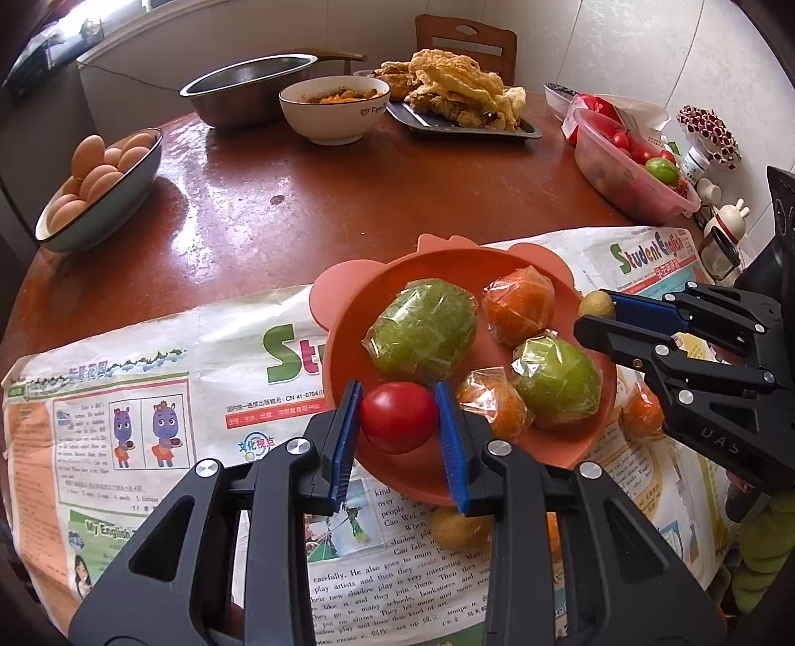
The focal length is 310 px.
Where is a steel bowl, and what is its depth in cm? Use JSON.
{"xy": [238, 95], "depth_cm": 23.9}
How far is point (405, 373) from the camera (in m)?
0.127
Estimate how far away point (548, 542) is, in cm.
4.4
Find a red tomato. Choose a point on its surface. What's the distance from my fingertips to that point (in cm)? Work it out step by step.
Where the fingertips would meet: pixel (397, 398), depth: about 13.1 cm
Red tomato: pixel (398, 416), depth: about 10.3 cm
Forward = object depth - fingertip depth = 10.3 - 13.1 = -2.8 cm
Right of the fingertips: about 0.1 cm
Down from the fingertips: about -0.1 cm
Total distance = sqrt(forward^2 + right^2 + down^2) = sqrt((-2.8)^2 + 0.1^2 + (-0.1)^2) = 2.8 cm
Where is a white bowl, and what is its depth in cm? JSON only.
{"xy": [327, 124], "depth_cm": 23.8}
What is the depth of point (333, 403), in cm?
12.0
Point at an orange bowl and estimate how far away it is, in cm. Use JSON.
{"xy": [352, 292], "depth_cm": 15.0}
